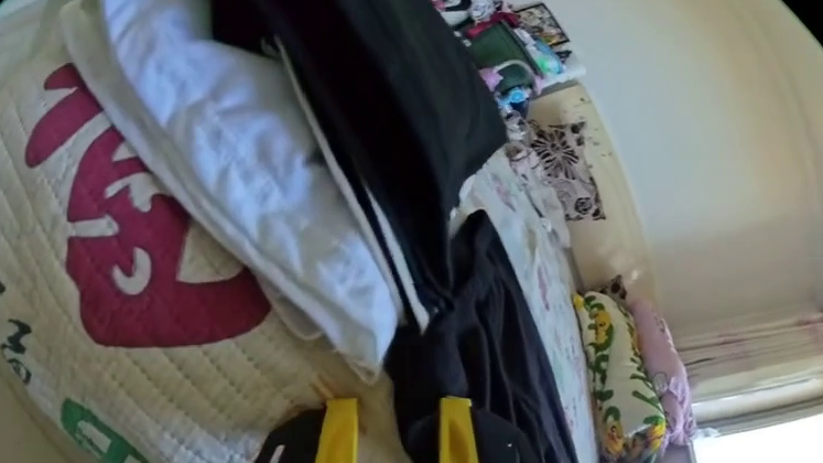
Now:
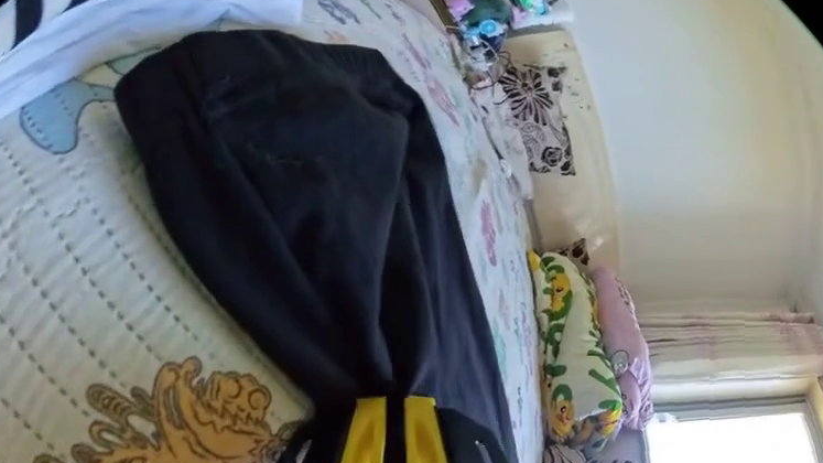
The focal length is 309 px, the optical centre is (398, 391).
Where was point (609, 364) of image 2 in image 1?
[651, 385]
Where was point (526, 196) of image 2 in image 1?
[564, 245]
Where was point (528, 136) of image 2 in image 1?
[561, 191]
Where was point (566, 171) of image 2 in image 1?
[597, 216]
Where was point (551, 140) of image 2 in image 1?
[581, 191]
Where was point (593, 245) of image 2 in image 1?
[629, 280]
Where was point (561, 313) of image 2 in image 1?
[605, 345]
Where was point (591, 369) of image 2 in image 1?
[634, 391]
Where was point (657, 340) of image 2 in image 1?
[695, 361]
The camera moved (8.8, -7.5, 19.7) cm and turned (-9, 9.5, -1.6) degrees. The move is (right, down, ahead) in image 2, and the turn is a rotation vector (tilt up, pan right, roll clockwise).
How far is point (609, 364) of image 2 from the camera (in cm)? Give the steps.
In image 1: (651, 385)
Lens distortion: too large to triangulate
Estimated depth ~ 104.5 cm
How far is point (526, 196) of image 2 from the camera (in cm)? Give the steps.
In image 1: (564, 245)
Lens distortion: too large to triangulate
Estimated depth ~ 108.8 cm
